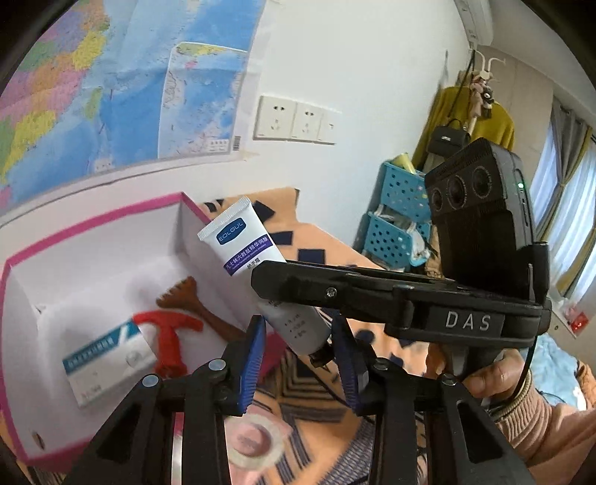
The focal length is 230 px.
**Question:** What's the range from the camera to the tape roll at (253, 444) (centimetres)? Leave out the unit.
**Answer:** 15.8

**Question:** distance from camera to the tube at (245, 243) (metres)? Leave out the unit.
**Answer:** 0.111

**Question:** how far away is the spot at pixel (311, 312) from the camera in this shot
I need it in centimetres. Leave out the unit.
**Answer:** 11.6

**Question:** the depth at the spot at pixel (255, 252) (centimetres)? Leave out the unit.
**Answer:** 11.3

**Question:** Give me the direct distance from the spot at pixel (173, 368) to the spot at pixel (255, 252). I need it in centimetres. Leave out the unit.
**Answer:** 17.2

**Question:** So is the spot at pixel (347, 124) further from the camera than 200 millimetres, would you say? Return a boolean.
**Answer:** true

